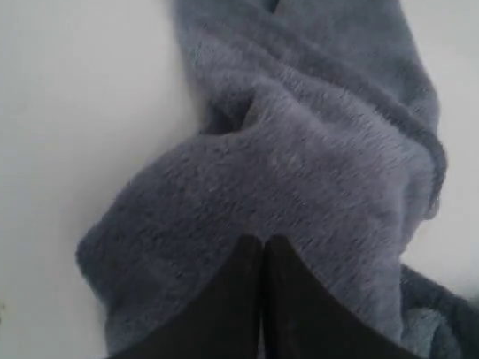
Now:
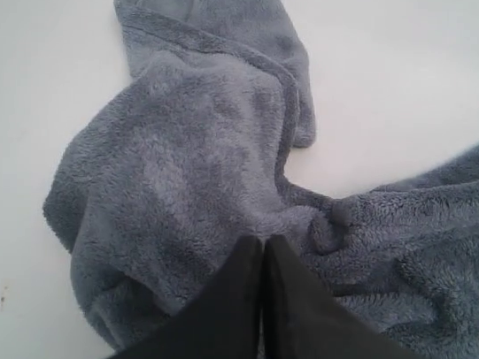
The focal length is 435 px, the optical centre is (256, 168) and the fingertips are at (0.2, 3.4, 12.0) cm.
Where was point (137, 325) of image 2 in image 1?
out of view
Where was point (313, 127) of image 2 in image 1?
[440, 200]
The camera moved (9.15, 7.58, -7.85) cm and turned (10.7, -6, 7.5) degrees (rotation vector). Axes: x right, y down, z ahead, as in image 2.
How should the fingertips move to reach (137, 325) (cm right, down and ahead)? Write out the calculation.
Same point in image 1: out of view, so can't triangulate
Depth by eye ≈ 26.3 cm
Right of the camera = (x − centre x) × depth ÷ focal length = (137 − 256) × 26.3 ÷ 435 = -7.2 cm
Down from the camera = (y − centre y) × depth ÷ focal length = (325 − 168) × 26.3 ÷ 435 = 9.5 cm
Offset = (right, down, depth) − fingertips = (-7.2, 9.5, 26.3) − (0.2, 3.4, 12.0) = (-7.4, 6.1, 14.3) cm
Would closing now pinch that exact spot? no
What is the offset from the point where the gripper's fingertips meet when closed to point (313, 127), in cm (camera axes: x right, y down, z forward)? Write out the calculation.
Same point in image 1: (440, 200)
Lens distortion: small
Without the rotation = (440, 200) rotated by (-10.7, 6, -7.5) degrees = (511, 258)
Disparity in x = 511 − 313 = 198 px
Pixels from centre = 511 − 256 = 255 px
Depth = (focal length × move right − pixels from centre × move ahead) ÷ disparity = (435 × 9.15 − 255 × (-7.85)) ÷ 198 = (3980.25 − (-2001.75)) ÷ 198 = 5982 ÷ 198 = 30.2 cm
Right of the camera = (x − centre x) × depth ÷ focal length = (313 − 256) × 30.2 ÷ 435 = 4.0 cm
Down from the camera = (y − centre y) × depth ÷ focal length = (127 − 168) × 30.2 ÷ 435 = -2.8 cm
Offset = (right, down, depth) − fingertips = (4.0, -2.8, 30.2) − (0.2, 3.4, 12.0) = (3.8, -6.2, 18.2) cm
Would closing now pinch that exact spot? no
